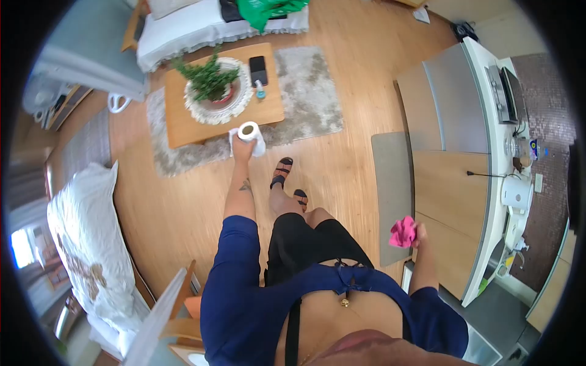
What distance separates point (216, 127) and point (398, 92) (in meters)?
1.27

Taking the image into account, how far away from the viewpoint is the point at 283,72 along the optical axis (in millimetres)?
1089

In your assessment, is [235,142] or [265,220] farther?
[265,220]

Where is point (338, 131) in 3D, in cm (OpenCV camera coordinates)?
(29.2, -37.7, 119.3)

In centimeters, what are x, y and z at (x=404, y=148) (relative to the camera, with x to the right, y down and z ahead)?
(85.1, -30.6, 125.1)

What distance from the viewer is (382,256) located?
4.639 feet

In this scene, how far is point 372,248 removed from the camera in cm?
138.9

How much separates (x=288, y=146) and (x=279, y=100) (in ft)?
1.41

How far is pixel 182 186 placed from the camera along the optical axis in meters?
1.16

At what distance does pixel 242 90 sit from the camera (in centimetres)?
75.7

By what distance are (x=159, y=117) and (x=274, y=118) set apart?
0.94 meters

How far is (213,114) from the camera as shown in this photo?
29.92 inches

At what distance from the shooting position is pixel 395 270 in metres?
1.44

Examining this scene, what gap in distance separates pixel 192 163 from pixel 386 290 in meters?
1.27

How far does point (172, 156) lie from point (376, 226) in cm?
160.6

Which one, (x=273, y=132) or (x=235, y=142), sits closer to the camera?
(x=235, y=142)

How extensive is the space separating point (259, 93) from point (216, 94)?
19.0cm

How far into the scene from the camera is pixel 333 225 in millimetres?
737

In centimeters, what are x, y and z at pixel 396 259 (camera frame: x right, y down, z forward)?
(92.7, 64.8, 143.5)

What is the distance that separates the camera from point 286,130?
1.15m
